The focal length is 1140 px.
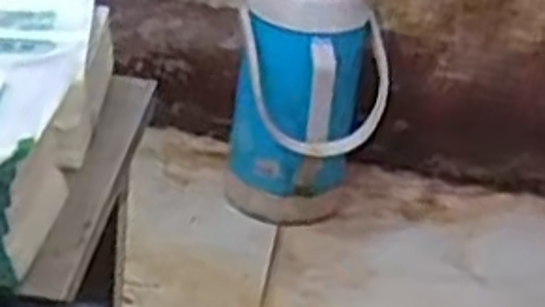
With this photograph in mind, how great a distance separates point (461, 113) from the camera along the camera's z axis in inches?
65.52

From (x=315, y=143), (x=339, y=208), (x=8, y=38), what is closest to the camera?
(x=8, y=38)

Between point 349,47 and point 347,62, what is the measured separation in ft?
0.06

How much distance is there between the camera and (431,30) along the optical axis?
1.61 metres

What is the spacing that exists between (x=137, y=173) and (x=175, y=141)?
0.14 meters

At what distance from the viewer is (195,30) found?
5.449ft

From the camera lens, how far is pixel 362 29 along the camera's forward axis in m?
1.42

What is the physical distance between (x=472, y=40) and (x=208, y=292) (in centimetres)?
54.5

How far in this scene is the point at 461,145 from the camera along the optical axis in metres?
1.68

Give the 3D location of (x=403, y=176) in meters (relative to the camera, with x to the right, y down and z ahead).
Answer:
(0.188, 0.034, 1.655)

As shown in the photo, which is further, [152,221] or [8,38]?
[152,221]

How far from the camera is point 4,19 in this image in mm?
791

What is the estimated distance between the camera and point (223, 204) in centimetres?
156.7

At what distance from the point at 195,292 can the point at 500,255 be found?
0.40 meters

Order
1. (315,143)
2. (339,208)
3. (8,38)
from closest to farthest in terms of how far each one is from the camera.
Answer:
(8,38) → (315,143) → (339,208)

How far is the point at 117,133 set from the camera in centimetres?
82.2

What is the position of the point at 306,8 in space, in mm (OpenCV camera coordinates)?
(44, -188, 1474)

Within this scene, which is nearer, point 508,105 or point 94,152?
point 94,152

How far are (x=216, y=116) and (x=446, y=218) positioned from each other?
15.04 inches

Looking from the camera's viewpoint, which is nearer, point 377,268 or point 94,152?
point 94,152

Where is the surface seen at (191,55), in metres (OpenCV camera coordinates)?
(-0.118, -0.144, 1.665)

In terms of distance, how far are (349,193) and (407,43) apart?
230 millimetres

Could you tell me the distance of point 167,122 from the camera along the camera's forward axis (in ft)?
5.59
